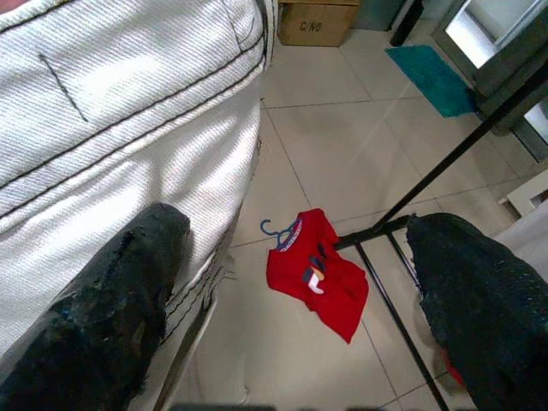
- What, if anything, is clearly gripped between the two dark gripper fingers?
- Nothing; the fingers are apart
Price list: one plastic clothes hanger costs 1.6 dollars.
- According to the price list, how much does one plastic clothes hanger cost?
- One plastic clothes hanger costs 1.6 dollars.
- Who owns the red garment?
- Can't tell from the photo
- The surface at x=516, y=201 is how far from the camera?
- 123.7 cm
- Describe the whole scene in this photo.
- Two dark gripper fingers reach into view above a pale tiled floor, with white stitched fabric filling much of the left side. A red garment with a blue hanger is near the middle, beside a black metal frame. A cardboard box and a teal mat are on the floor in the background.
